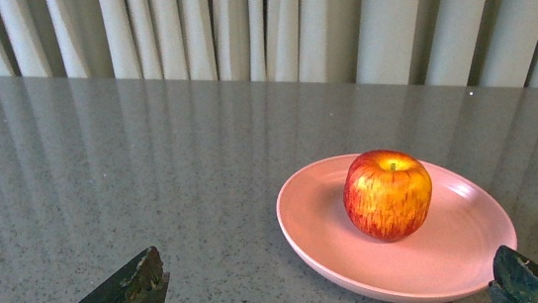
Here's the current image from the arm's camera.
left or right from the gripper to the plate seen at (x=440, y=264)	Right.
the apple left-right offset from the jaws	Right by 7 cm.
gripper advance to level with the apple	17 cm.
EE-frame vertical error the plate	Down by 15 cm.
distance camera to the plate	31 cm.
